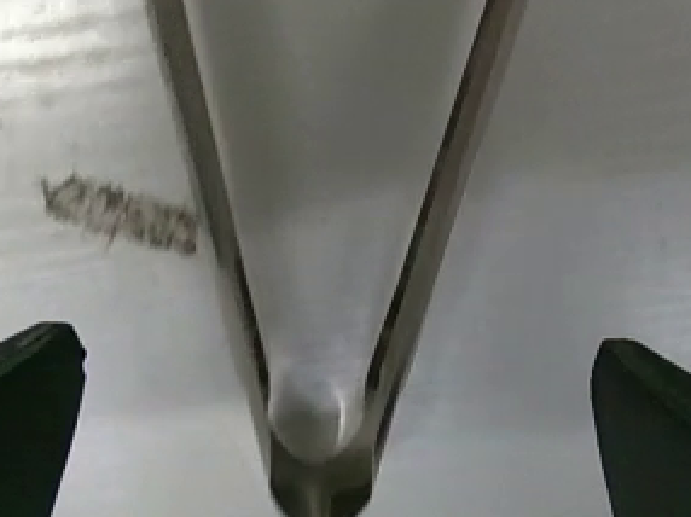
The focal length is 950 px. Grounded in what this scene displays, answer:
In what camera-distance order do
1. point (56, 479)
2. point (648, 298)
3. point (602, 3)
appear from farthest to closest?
1. point (648, 298)
2. point (602, 3)
3. point (56, 479)

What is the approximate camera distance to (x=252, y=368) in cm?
19.6

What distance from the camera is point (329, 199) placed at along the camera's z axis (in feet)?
0.60

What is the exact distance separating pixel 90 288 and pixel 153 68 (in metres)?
0.05

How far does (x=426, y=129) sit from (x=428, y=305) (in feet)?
0.12

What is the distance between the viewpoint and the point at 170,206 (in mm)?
183

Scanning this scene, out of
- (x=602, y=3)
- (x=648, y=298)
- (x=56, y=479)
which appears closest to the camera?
(x=56, y=479)

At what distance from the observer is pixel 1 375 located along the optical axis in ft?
0.41

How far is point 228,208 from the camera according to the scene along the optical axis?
0.18m

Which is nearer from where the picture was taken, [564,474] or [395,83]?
[395,83]

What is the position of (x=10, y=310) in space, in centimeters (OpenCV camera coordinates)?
(-6.7, 1.0, 19.2)

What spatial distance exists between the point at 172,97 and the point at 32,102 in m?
0.03

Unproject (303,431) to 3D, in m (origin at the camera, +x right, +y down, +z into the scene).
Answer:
(-0.009, 0.036, 0.201)

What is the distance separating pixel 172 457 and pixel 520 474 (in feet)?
0.24

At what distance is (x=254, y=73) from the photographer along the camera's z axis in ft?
0.57

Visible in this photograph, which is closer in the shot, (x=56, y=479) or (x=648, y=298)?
(x=56, y=479)

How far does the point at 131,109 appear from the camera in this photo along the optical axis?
6.95 inches

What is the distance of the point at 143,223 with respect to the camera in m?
0.18

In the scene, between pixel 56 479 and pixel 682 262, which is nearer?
pixel 56 479

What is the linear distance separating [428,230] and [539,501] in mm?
68

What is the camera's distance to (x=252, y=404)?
0.20 metres

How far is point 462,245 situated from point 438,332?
0.02 metres

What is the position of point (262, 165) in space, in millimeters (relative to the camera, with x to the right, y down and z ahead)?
(-16, -18, 180)
